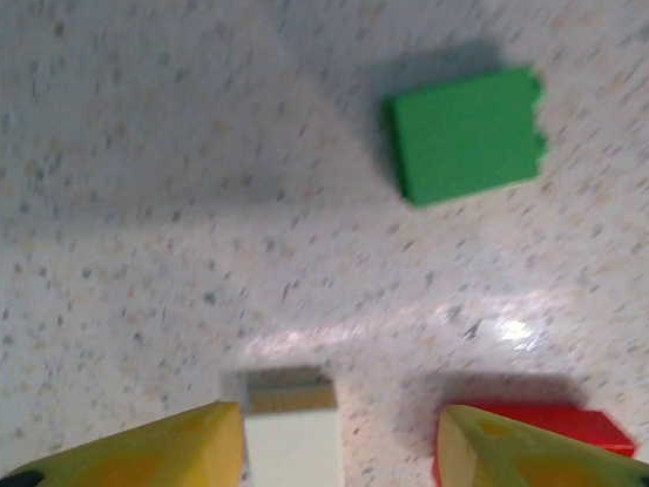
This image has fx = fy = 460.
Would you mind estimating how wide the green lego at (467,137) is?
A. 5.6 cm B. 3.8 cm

B

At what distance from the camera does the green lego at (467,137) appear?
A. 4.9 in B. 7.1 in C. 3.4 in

A

